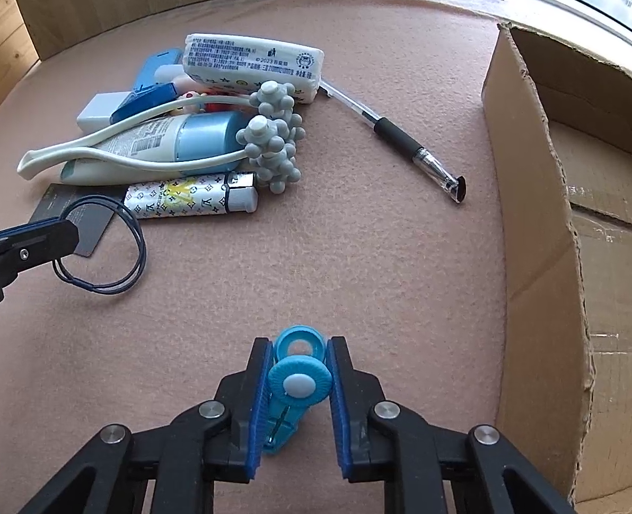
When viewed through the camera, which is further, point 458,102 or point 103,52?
point 103,52

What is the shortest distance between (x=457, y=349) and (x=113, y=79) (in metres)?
0.37

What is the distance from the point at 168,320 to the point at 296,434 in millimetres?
81

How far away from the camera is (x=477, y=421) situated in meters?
0.12

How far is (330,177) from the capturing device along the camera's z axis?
173 millimetres

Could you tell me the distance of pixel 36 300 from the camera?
0.16 m

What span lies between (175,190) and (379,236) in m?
0.11

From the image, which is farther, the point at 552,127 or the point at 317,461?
the point at 552,127

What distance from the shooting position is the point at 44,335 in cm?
14.6

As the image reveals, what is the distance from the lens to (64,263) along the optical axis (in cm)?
16.5

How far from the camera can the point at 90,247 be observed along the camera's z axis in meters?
0.17

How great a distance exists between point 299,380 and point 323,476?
0.181 feet

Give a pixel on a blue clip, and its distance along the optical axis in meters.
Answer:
(297,385), 0.097 meters

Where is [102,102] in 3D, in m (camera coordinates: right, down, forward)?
(-0.169, -0.126, 0.199)

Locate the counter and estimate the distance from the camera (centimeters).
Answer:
(297, 275), 15.1 centimeters

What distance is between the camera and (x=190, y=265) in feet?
0.52

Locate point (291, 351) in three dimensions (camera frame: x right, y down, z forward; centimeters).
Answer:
(-0.9, 3.5, 11.9)

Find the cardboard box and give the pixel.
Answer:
(615,234)

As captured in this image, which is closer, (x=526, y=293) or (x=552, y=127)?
(x=526, y=293)

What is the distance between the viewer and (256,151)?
137 mm
